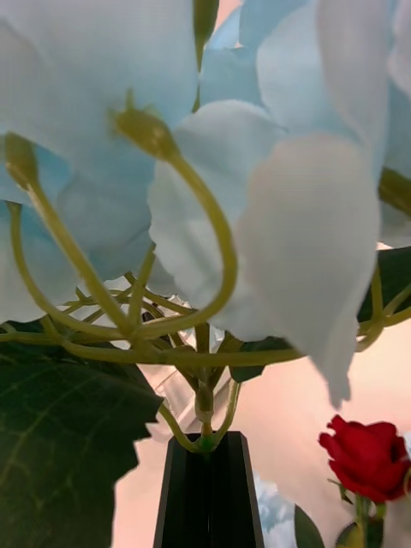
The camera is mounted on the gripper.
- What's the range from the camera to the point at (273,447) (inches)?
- I'd estimate 18.4 in.
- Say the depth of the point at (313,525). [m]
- Looks like 0.339 m.
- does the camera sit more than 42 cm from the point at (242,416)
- yes
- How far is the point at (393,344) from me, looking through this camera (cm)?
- Roughly 44.1 cm.
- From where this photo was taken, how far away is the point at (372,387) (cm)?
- It's 42.4 cm away.
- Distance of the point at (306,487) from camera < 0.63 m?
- yes
